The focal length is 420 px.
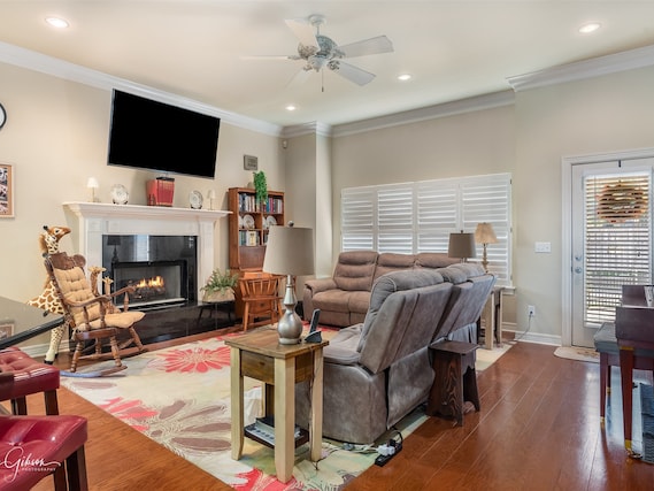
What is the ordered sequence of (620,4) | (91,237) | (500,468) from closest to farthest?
(500,468) < (620,4) < (91,237)

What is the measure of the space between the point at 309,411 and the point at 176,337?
310 centimetres

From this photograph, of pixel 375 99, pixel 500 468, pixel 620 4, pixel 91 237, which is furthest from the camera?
pixel 375 99

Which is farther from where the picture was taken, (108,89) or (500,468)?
(108,89)

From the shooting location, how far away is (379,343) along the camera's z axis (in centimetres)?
233

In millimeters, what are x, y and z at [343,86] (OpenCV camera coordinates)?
(187, -1890, 5041)

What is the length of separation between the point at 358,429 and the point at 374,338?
54cm

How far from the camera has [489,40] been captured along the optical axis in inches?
155

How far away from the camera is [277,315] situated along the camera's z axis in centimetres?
598

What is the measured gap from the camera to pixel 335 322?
18.1 ft

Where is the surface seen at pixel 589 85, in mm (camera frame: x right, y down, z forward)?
(2746, -1677, 4532)

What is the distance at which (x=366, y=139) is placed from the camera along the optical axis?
6619mm

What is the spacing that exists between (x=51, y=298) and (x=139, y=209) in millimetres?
1406

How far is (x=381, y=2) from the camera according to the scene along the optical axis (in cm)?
326

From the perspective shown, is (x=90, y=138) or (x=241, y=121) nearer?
(x=90, y=138)

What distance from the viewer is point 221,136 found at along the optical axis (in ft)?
19.8

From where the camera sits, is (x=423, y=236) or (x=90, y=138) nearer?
(x=90, y=138)

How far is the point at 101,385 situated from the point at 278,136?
15.5ft

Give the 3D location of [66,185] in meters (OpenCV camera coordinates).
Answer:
(-2.77, -0.63, 4.39)

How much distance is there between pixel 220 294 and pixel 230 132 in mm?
2399

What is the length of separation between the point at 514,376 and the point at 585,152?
8.30 ft

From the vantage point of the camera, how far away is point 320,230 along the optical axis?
6.77m

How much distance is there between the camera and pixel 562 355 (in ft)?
14.3
